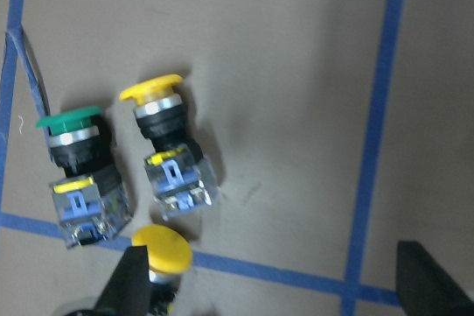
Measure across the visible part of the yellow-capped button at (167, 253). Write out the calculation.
True size ≈ 3.6 cm
Opposite edges: (147, 226), (182, 273)
Apparent size = √((182 - 147)² + (273 - 226)²) = 59 px
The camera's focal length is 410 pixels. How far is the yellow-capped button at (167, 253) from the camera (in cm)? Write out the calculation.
Distance from the camera = focal length · true size / apparent size = 410 · 3.6 / 59 = 25.0 cm
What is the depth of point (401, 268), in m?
0.140
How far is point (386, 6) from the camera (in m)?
0.245
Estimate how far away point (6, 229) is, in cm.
27.7
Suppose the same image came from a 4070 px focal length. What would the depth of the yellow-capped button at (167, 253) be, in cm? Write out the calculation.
Distance from the camera = focal length · true size / apparent size = 4070 · 3.6 / 59 = 248.3 cm
